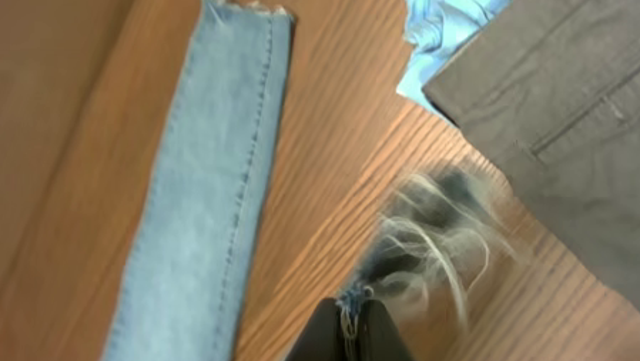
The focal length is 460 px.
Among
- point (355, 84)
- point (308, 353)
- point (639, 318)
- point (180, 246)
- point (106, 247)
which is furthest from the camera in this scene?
point (106, 247)

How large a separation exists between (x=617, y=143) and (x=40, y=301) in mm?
774

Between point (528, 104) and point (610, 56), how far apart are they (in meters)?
0.065

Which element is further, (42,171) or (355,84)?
(42,171)

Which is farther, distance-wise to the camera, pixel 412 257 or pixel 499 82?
pixel 412 257

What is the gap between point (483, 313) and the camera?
0.408 meters

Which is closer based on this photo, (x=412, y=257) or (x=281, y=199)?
(x=412, y=257)

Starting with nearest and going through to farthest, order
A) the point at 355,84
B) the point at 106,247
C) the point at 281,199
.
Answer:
the point at 355,84, the point at 281,199, the point at 106,247

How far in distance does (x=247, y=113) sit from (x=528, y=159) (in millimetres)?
298

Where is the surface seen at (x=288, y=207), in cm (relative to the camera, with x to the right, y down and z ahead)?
(-3.2, 2.8, 49.9)

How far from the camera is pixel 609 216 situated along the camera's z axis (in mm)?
328

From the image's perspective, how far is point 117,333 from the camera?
0.638 m

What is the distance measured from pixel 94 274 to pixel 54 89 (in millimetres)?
253

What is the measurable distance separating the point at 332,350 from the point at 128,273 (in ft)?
2.000

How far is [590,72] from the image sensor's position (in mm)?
321

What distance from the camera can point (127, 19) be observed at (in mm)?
594

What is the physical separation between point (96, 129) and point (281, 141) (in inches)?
11.62

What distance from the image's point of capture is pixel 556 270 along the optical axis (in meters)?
0.376

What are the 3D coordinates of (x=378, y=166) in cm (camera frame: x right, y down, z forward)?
(5.7, -1.4, 44.6)

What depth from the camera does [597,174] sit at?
32.8cm

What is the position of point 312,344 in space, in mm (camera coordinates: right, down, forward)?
(-1, 25, 73)

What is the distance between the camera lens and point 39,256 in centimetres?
71.5

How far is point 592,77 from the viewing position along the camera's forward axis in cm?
32.1
